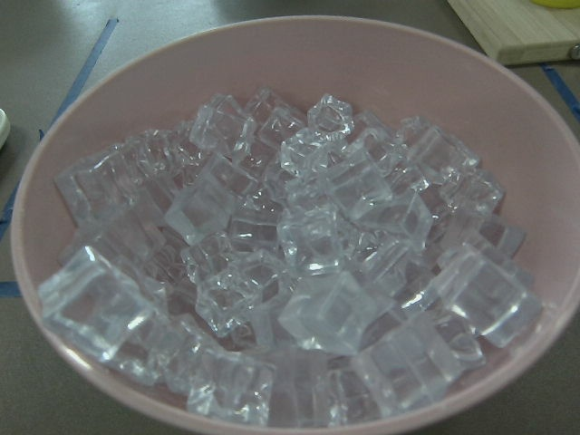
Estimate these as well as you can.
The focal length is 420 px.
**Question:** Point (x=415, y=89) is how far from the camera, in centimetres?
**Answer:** 20.8 cm

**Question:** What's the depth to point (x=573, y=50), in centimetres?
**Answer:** 34.5 cm

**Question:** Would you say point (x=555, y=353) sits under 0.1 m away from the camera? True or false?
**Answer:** false

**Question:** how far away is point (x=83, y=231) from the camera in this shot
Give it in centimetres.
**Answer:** 15.7 cm

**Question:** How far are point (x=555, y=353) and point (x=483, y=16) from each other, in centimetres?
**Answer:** 30.7 cm

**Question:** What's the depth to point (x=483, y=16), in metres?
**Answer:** 0.377 m

